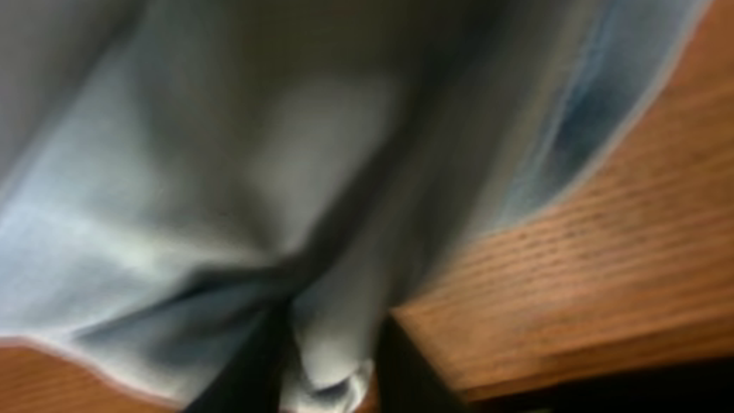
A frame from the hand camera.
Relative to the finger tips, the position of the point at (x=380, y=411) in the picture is lower.
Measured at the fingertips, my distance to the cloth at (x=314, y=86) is 5.0 centimeters.
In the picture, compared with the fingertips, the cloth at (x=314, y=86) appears higher.
